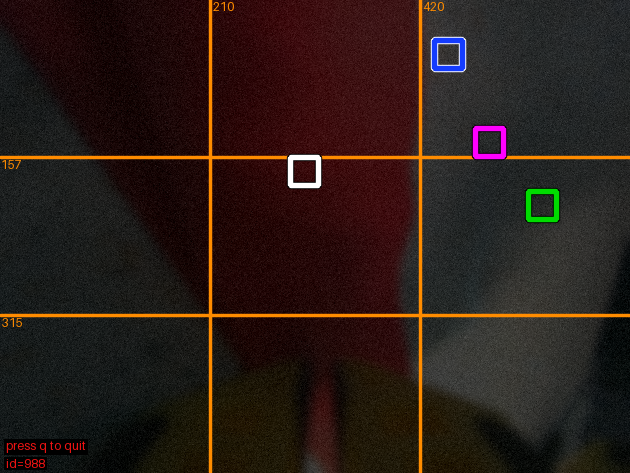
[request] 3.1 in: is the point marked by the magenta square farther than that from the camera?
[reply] yes
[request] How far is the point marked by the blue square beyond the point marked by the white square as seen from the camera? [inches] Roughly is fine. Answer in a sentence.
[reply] Relative to the point marked by the white square, the point marked by the blue square is further back by 1 in.
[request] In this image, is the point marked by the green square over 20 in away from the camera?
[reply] no
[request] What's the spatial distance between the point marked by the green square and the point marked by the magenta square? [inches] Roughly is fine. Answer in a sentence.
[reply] Measured in 3D, the distance from the point marked by the green square to the point marked by the magenta square is 3 in.
